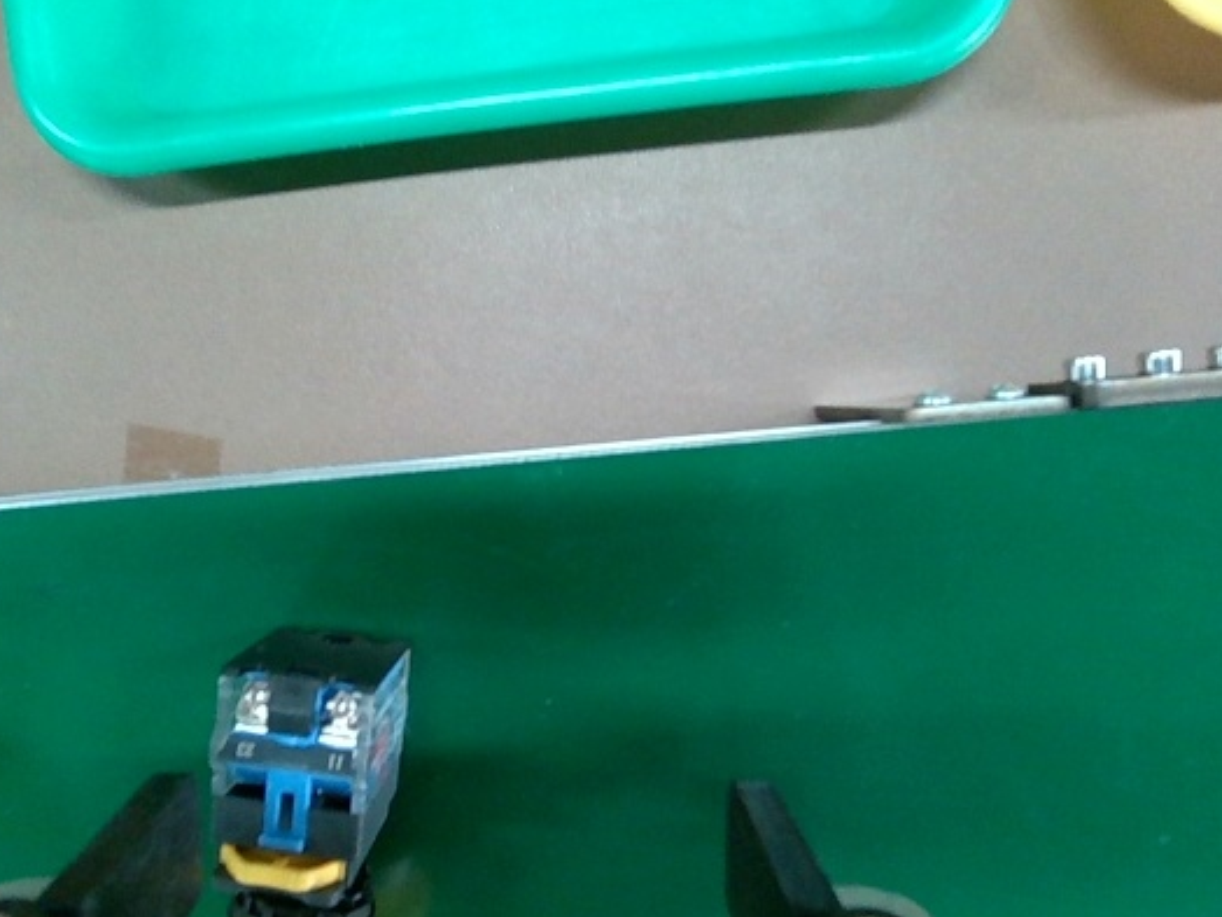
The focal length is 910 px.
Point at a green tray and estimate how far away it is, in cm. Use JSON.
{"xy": [211, 38], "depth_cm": 25.1}
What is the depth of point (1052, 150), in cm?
23.5
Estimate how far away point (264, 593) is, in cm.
19.4
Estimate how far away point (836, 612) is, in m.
0.184
